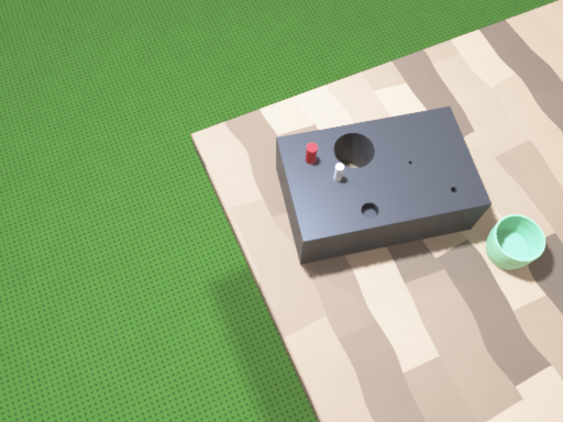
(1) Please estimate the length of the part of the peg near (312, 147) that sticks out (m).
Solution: 0.026
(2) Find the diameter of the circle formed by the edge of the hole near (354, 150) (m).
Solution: 0.046
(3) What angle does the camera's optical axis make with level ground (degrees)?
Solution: 65
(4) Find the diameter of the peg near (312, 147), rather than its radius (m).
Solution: 0.012
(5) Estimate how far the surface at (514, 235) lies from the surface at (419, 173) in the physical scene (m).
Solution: 0.142
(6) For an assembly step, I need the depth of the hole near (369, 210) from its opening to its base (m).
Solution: 0.013
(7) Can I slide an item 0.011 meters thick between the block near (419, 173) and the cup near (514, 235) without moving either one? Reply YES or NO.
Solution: YES
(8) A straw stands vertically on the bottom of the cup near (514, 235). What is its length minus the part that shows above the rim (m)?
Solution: 0.032
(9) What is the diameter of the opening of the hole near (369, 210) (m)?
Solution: 0.019
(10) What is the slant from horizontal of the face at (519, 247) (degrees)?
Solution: 0
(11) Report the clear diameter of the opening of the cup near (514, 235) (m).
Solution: 0.051
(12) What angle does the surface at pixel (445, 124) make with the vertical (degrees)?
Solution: 90
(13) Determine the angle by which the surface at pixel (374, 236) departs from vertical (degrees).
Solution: 0
